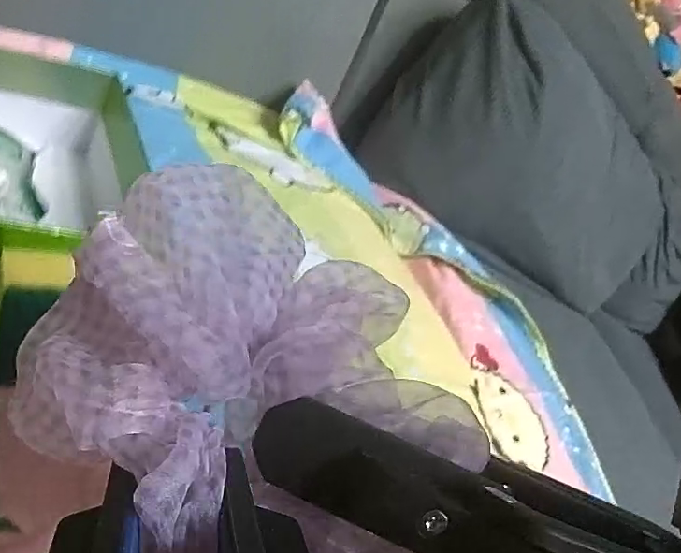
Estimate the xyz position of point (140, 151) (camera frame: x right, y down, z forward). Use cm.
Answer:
(-10.9, -7.2, 30.5)

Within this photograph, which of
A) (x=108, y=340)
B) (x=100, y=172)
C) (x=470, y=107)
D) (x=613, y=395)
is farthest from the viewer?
(x=613, y=395)

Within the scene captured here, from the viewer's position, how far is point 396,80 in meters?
0.789

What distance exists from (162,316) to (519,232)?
0.733 meters

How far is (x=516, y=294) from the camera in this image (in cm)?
83.1

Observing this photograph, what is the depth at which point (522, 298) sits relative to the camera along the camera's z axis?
835mm

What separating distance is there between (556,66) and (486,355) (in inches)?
14.53

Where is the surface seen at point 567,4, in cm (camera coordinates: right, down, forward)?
(38.3, -42.0, 79.4)

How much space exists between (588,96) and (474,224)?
26.5cm

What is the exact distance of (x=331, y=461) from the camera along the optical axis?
0.105m

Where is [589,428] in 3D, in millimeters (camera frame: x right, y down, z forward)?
(328, 180, 673)

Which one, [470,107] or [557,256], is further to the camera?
[557,256]

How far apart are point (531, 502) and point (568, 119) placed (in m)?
0.667

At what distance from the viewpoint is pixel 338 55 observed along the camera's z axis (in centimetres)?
71.5

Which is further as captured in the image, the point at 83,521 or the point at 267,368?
the point at 267,368

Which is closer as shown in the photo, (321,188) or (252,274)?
(252,274)

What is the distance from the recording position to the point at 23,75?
0.335 metres

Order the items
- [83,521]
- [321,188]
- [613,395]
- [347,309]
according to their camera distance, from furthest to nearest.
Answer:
[613,395] → [321,188] → [347,309] → [83,521]

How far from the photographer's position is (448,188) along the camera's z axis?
0.702 m

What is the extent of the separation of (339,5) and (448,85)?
0.553 feet

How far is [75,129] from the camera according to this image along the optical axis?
381 millimetres

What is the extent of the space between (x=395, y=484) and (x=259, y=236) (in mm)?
61

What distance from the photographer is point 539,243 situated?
2.665 feet
